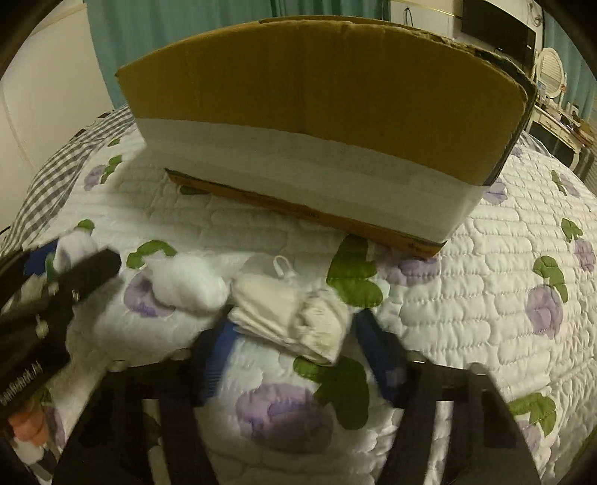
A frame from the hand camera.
In terms of distance to the camera, which is greater: the cardboard box near <317, 93> or point <166, 253>? Point <166, 253> is further.
At what distance from the camera does the flowered quilt near <485, 261> appear in inches? About 4.3 inches.
How far does the white fluffy ball near <187, 284> lie from the point of view of this shot in inches? Close to 4.1 inches.
What depth does the camera see point <409, 232> at in inches? Close to 4.1 inches.
closer to camera: point <256, 439> or point <463, 297>? Point <256, 439> is the nearer one.
From the camera's viewpoint, is point <169, 125> closer in than point <455, 411>? (Y/N) N
What's the distance to point <256, 119> from the camera position in inches? 3.1 inches.
How far off is the cardboard box near <317, 93> from the flowered quilt near <485, 261> in inches? Looks like 5.3 inches.
